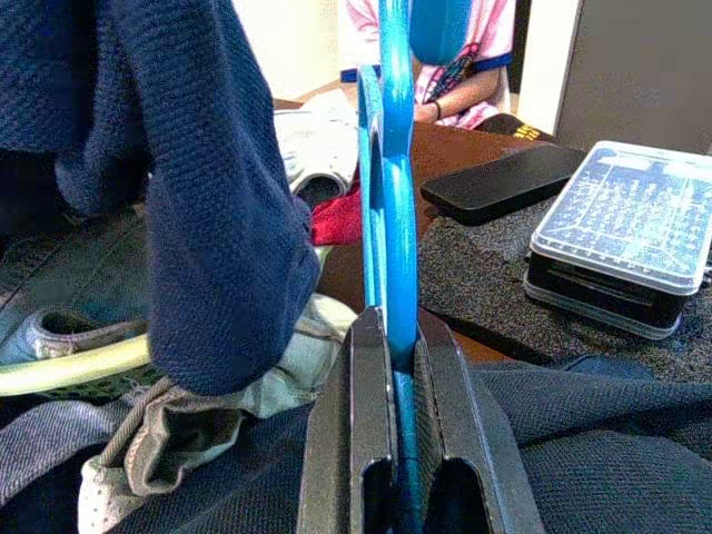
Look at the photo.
| farther from lens, the spot at (x=562, y=275) or the black phone located at (x=500, y=184) | the black phone located at (x=500, y=184) |
| farther from lens, the spot at (x=304, y=387) or the spot at (x=87, y=411) | the spot at (x=304, y=387) |
| farther from lens, the spot at (x=521, y=280) or the spot at (x=76, y=354) | the spot at (x=521, y=280) |
| farther from lens, the spot at (x=273, y=418) or the spot at (x=104, y=91) | the spot at (x=273, y=418) |
| straight-line distance the spot at (x=304, y=387) to the black phone located at (x=500, y=184) | 27.1 centimetres |
